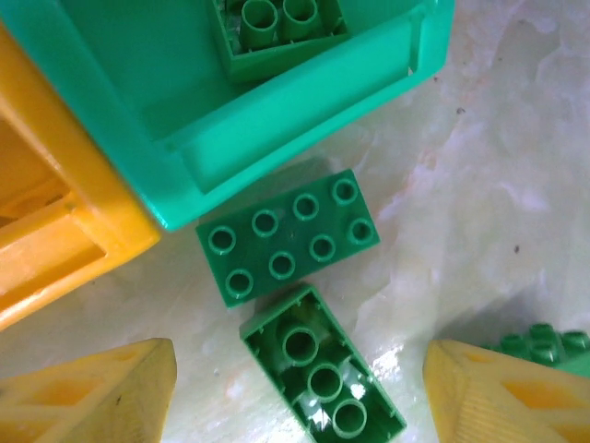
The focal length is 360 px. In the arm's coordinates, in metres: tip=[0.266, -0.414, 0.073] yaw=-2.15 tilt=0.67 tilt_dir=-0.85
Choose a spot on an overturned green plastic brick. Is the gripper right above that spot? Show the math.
Overturned green plastic brick: at (323, 378)
Where the gripper would land: (278, 316)
Offset right in the picture ≈ 0.018 m
Offset up in the picture ≈ -0.023 m
Picture right, in the arm's axes = (cos(yaw), sin(yaw)) = (cos(-2.15), sin(-2.15)) = (-0.547, -0.837)
Picture up, in the arm's axes = (-sin(yaw), cos(yaw)) = (0.837, -0.547)
Move = offset right · picture right + offset up · picture up = 0.018 · (-0.547, -0.837) + (-0.023) · (0.837, -0.547) = (-0.029, -0.002) m
Goal = tip + move = (0.266, -0.414) + (-0.029, -0.002) = (0.237, -0.416) m
Length of the move = √((-0.029)² + (-0.002)²) = 0.029 m
Lined up (within 0.02 m)? 0.029 ≥ 0.02, so no
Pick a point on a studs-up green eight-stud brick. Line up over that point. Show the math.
Studs-up green eight-stud brick: at (288, 235)
Where the gripper would land: (278, 316)
Offset right in the picture ≈ 0.002 m
Offset up in the picture ≈ 0.029 m
Picture right, in the arm's axes = (cos(yaw), sin(yaw)) = (cos(-2.15), sin(-2.15)) = (-0.547, -0.837)
Picture up, in the arm's axes = (-sin(yaw), cos(yaw)) = (0.837, -0.547)
Move = offset right · picture right + offset up · picture up = 0.002 · (-0.547, -0.837) + 0.029 · (0.837, -0.547) = (0.023, -0.018) m
Goal = tip + move = (0.266, -0.414) + (0.023, -0.018) = (0.289, -0.432) m
Length of the move = √(0.023² + (-0.018)²) = 0.029 m
Already lined up (within 0.02 m)? 0.029 ≥ 0.02, so no
